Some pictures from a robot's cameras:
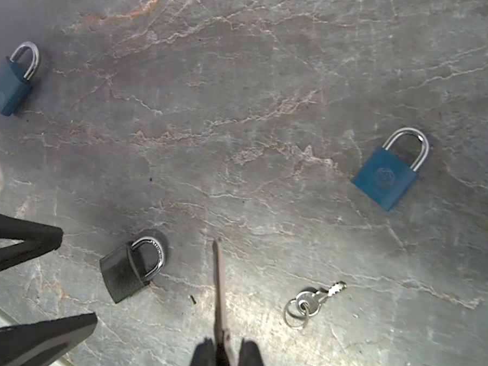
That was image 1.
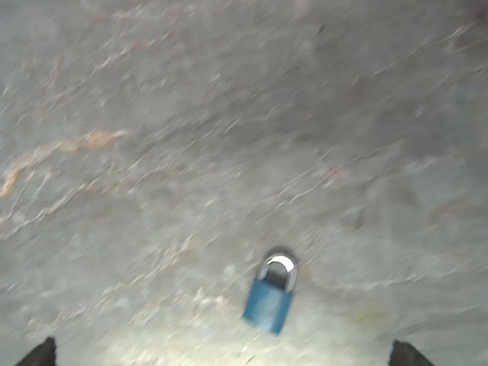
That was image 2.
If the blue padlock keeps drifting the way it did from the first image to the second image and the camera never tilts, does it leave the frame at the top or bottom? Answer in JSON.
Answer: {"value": "bottom"}
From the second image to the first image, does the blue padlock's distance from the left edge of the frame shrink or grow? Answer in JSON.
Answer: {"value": "grow"}
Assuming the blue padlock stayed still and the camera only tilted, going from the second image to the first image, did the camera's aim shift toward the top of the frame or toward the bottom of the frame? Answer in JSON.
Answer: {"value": "toward the bottom of the frame"}
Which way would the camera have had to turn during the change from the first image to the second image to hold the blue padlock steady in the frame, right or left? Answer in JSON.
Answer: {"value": "left"}
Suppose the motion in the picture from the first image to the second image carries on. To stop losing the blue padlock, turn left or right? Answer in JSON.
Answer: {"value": "left"}
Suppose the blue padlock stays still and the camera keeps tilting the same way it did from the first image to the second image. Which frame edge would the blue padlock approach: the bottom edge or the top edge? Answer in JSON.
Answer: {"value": "the bottom edge"}
